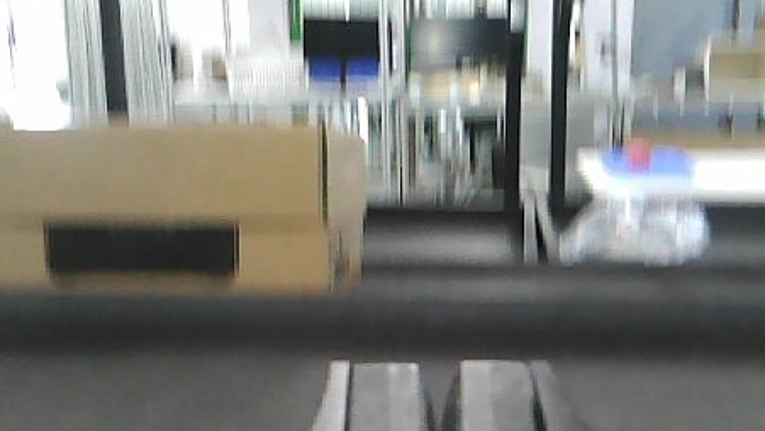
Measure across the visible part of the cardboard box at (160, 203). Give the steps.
Actual size ≈ 20.0 cm
Endpoints: (160, 129), (160, 289)
Size in pixels = 289 - 129 = 160 px
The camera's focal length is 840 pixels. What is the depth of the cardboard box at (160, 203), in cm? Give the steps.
Depth = focal length * actual size / size in pixels = 840 * 20.0 / 160 = 105.0 cm
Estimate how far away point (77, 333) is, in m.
1.050
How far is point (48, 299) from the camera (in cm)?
103.6
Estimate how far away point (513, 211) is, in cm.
186.3
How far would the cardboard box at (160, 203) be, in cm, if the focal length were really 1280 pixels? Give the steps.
Depth = focal length * actual size / size in pixels = 1280 * 20.0 / 160 = 160.0 cm
